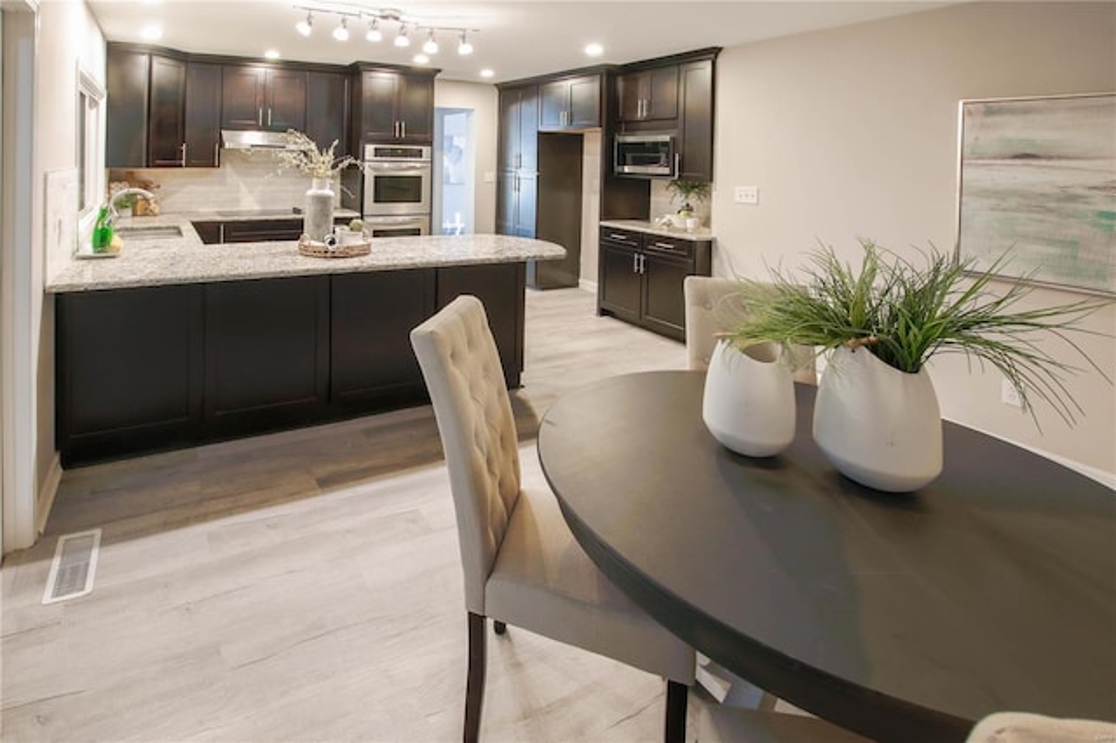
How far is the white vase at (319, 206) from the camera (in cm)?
401.6
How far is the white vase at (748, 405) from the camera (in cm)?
150.5
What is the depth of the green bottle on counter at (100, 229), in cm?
356.6
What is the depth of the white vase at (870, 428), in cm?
132.7
